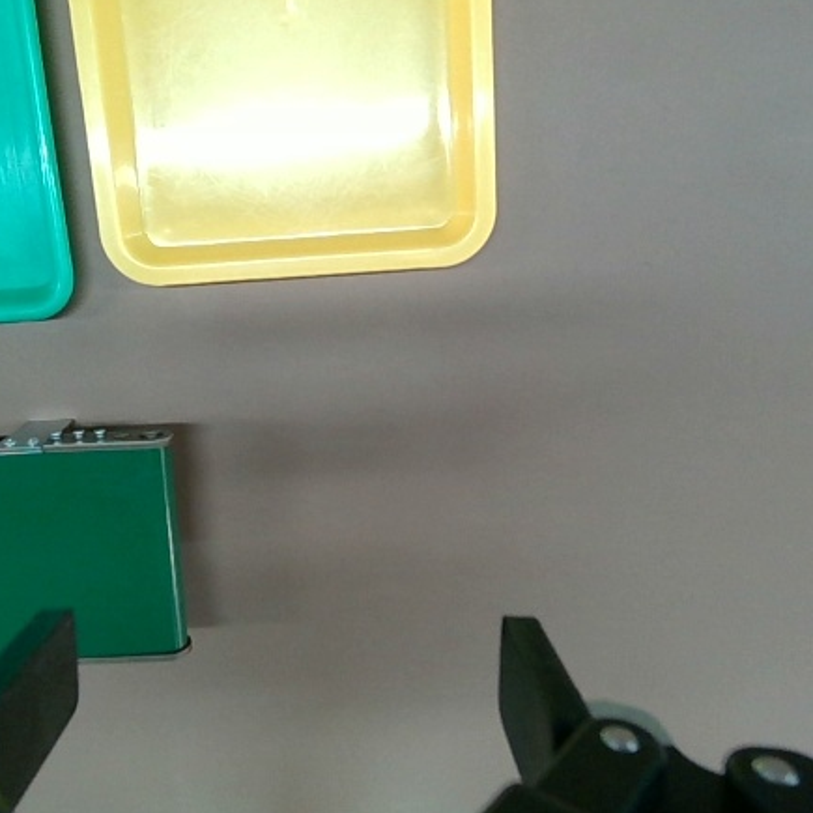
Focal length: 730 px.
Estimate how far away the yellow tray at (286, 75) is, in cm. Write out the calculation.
Real size ≈ 26.2 cm
Edge pixels: (84, 101), (492, 93)
Apparent size = √((492 - 84)² + (101 - 93)²) = 408 px
Distance = focal length × real size / apparent size = 730 × 26.2 / 408 = 46.9 cm
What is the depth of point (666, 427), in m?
0.547
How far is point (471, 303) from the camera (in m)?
0.523
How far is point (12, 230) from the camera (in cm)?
50.4
